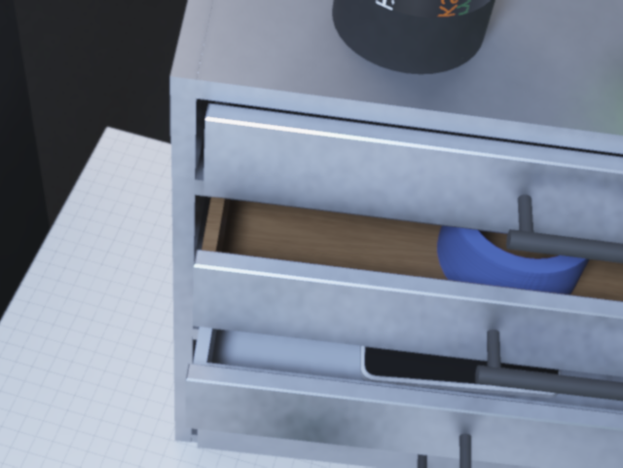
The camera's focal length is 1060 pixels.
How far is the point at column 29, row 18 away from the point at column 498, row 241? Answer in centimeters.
204.3 cm.
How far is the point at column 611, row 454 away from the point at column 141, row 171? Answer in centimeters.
56.0 cm.
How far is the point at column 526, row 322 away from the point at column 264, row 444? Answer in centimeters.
30.6 cm.
